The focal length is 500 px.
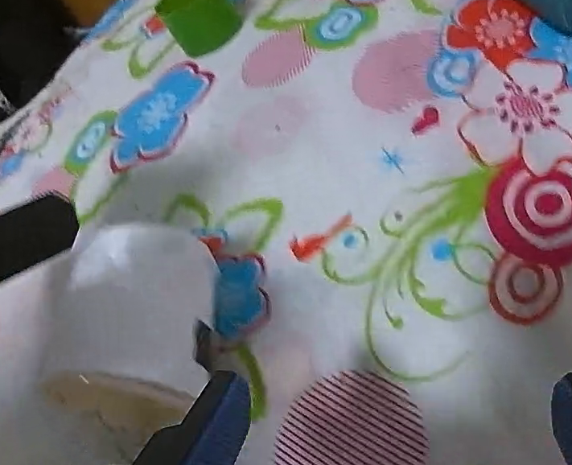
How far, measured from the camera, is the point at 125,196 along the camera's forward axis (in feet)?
0.98

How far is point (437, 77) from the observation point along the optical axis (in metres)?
0.24

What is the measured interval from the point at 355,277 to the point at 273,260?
42 millimetres

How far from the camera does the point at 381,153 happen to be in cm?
22.6

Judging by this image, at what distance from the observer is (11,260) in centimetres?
12.3

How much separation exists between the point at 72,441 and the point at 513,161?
256 mm

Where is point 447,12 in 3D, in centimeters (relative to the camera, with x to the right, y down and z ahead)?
(8.9, -13.1, 26.0)

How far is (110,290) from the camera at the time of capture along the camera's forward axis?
0.17m

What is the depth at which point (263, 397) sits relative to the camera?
19.3 cm

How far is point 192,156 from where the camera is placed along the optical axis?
287mm

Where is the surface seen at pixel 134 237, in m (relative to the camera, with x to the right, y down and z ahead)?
(-0.059, 0.002, 0.185)

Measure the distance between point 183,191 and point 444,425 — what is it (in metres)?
0.19

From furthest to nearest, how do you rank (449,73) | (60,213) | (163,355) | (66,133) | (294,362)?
(66,133) > (449,73) > (294,362) > (163,355) > (60,213)

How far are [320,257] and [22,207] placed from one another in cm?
12.5

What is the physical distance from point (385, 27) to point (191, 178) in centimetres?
14.3

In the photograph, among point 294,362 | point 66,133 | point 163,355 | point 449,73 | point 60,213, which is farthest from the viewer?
point 66,133

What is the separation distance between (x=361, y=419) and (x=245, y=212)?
0.12m

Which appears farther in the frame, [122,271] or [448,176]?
[448,176]

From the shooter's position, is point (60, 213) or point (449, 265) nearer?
point (60, 213)

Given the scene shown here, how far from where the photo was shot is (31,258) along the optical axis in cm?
12.9

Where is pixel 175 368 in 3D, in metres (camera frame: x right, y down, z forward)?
(-0.039, 0.046, 0.164)

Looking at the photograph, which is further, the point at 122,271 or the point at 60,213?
the point at 122,271

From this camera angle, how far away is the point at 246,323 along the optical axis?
21.3 centimetres
